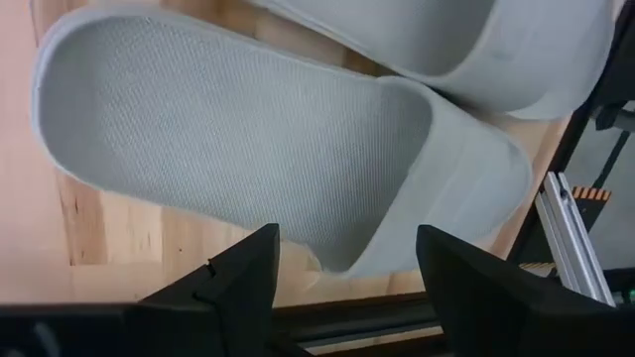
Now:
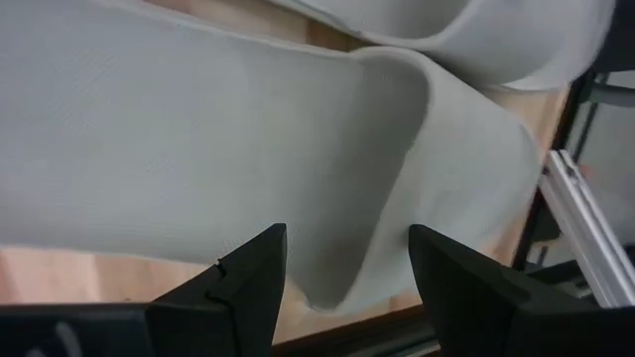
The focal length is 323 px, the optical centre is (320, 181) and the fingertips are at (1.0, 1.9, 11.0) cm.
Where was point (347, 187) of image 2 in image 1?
[364, 182]
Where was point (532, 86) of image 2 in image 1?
[530, 116]
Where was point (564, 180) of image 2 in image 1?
[556, 200]
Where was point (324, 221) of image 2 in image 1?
[342, 207]
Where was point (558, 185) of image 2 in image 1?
[550, 203]
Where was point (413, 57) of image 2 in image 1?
[422, 90]
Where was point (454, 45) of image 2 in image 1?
[458, 83]
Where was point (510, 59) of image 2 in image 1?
[506, 95]
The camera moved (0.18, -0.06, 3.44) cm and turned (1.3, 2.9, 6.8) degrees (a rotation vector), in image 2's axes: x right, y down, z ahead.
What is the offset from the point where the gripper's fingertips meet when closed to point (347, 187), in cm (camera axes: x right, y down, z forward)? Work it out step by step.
Match in image 1: (364, 182)
Lens distortion: small
With the camera's turn undone = (364, 182) rotated by (-1.3, -2.9, -6.8) degrees = (348, 185)
Shift in y = 185 - 187 = -2 px, too small to triangulate
Depth ≈ 14.7 cm
Right of the camera = (x - centre x) × depth / focal length = (347 - 320) × 14.7 / 323 = 1.2 cm
Down from the camera = (y - centre y) × depth / focal length = (187 - 181) × 14.7 / 323 = 0.3 cm
Offset = (right, down, depth) - fingertips = (1.2, 0.3, 14.7) - (1.0, 1.9, 11.0) = (0.2, -1.6, 3.7) cm
If I closed now, would that point be between the fingertips? no
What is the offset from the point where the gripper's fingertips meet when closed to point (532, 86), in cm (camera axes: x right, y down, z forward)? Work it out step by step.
Match in image 1: (530, 116)
Lens distortion: small
With the camera's turn undone = (530, 116) rotated by (-1.3, -2.9, -6.8) degrees = (498, 103)
Shift in x = 498 - 532 = -34 px
Pixels from centre = 498 - 320 = 178 px
Depth = (focal length × move right - pixels from centre × move ahead) / shift = (323 × 0.18 - 178 × 3.44) / (-34) = (58.14 - 612.32) / (-34) = -554.18 / (-34) = 16.3 cm
Right of the camera ≈ 10.9 cm
Down from the camera ≈ -4.9 cm
Offset = (right, down, depth) - fingertips = (10.9, -4.9, 16.3) - (1.0, 1.9, 11.0) = (9.9, -6.8, 5.3) cm
If I closed now, would that point be between the fingertips? no
